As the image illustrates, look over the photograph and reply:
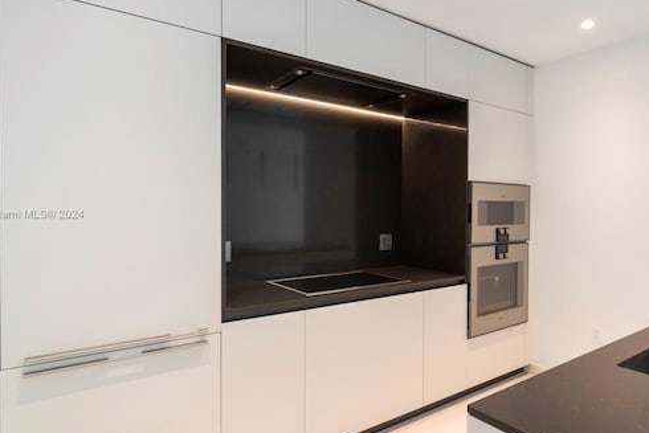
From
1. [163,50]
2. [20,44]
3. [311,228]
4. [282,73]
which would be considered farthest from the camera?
[311,228]

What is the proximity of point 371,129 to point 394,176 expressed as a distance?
0.41m

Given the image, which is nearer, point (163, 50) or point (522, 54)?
point (163, 50)

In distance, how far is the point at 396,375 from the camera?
2346 mm

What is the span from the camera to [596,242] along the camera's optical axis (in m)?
2.82

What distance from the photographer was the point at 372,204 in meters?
3.03

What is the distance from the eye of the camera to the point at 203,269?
1.73 metres

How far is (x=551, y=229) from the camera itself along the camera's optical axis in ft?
10.0

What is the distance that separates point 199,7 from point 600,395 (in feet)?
6.15

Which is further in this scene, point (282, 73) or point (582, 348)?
point (582, 348)

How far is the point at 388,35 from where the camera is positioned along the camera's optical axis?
2298 mm

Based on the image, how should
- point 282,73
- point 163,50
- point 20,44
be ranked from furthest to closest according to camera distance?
point 282,73, point 163,50, point 20,44

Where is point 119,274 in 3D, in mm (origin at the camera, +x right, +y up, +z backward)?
(-762, -217, -1548)

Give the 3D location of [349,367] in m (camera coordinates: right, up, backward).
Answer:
(0.13, -0.79, -2.15)

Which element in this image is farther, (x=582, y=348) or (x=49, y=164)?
(x=582, y=348)

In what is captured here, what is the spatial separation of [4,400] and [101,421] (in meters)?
0.31

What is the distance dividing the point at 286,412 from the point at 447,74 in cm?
218

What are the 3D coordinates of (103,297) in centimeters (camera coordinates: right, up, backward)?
(-80, -29, -152)

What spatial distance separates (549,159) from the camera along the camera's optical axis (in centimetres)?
306

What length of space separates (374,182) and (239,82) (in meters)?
1.22

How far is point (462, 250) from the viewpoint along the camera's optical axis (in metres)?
2.71

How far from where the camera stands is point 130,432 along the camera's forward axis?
157 centimetres

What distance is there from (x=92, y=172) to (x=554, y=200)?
9.86 feet
